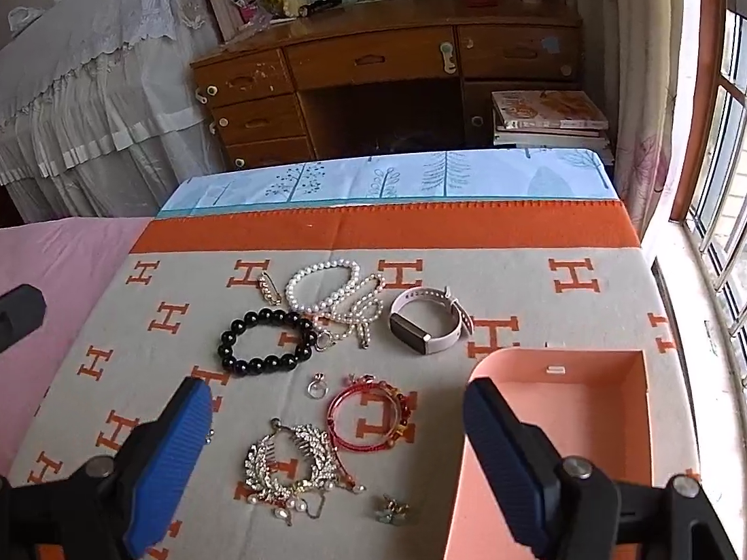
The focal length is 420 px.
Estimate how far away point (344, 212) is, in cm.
51.0
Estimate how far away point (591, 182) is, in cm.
44.5
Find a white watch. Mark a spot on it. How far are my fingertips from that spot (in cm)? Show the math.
Where the fingertips would meet: pixel (340, 386), depth ≈ 12.9 cm
White watch: pixel (405, 329), depth ≈ 34.3 cm
Forward = object depth − fingertip depth = 34.3 − 12.9 = 21.4 cm
Right of the fingertips ≈ 5.6 cm
Down from the fingertips ≈ 1.2 cm
Total distance = √(forward² + right² + down²) = √(21.4² + 5.6² + 1.2²) = 22.2 cm
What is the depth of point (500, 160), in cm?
51.9
